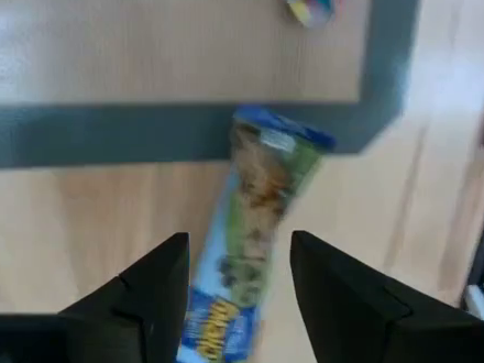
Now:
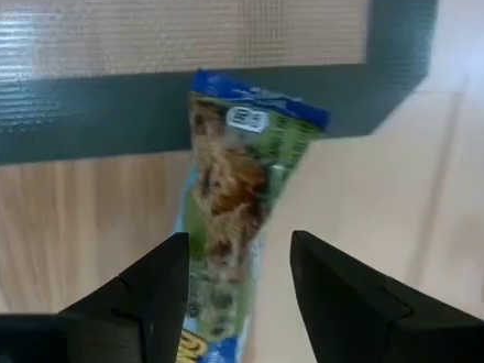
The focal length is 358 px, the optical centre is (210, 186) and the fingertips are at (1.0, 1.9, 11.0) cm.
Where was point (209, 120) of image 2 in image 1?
[248, 139]
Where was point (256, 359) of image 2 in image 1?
[265, 330]
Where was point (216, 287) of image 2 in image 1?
[248, 264]
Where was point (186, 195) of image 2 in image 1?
[229, 193]
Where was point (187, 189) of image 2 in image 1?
[230, 189]
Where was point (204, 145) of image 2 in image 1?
[243, 157]
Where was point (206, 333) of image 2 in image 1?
[237, 300]
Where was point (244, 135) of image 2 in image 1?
[274, 151]
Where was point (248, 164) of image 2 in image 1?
[277, 172]
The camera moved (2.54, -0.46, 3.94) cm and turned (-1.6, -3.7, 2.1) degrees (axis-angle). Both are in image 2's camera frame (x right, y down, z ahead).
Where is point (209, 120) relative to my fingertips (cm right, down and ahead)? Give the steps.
Match in image 1: (248, 139)
Lens distortion: small
Without the rotation = (248, 139) rotated by (1.6, 3.7, -2.1) degrees = (270, 127)
Shift in x = 270 - 209 = 61 px
Pixels from centre = 270 - 210 = 60 px
Depth = (focal length × move right - pixels from centre × move ahead) / shift = (358 × 2.54 - 60 × 3.94) / 61 = (909.32 - 236.4) / 61 = 672.92 / 61 = 11.0 cm
Right of the camera = (x - centre x) × depth / focal length = (209 - 210) × 11.0 / 358 = 0.0 cm
Down from the camera = (y - centre y) × depth / focal length = (120 - 186) × 11.0 / 358 = -2.0 cm
Offset = (right, down, depth) - fingertips = (0.0, -2.0, 11.0) - (1.0, 1.9, 11.0) = (-1.0, -3.9, 0.0) cm
If I closed now, would that point be between the fingertips? no
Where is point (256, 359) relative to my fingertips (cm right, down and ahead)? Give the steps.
Match in image 1: (265, 330)
Lens distortion: small
Without the rotation = (265, 330) rotated by (1.6, 3.7, -2.1) degrees = (293, 318)
Shift in y = 318 - 359 = -41 px
Pixels from centre = 318 - 186 = 132 px
Depth = (focal length × move down - pixels from centre × move ahead) / shift = (358 × (-0.46) - 132 × 3.94) / (-41) = (-164.68 - 520.08) / (-41) = -684.76 / (-41) = 16.7 cm
Right of the camera = (x - centre x) × depth / focal length = (256 - 210) × 16.7 / 358 = 2.1 cm
Down from the camera = (y - centre y) × depth / focal length = (359 - 186) × 16.7 / 358 = 8.1 cm
Offset = (right, down, depth) - fingertips = (2.1, 8.1, 16.7) - (1.0, 1.9, 11.0) = (1.1, 6.2, 5.7) cm
If I closed now, would that point be between the fingertips? no
